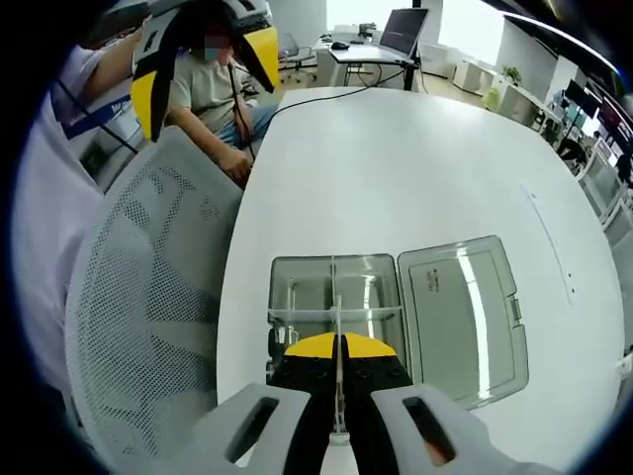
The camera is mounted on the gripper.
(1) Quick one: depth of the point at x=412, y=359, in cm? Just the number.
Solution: 14.6
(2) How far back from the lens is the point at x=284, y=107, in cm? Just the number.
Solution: 47.1
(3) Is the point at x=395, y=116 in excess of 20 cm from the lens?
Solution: yes
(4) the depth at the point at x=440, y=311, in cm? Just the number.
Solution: 16.3
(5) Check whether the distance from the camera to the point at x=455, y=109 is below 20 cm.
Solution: no
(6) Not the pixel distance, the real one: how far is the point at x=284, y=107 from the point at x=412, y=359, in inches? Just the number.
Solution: 23.5
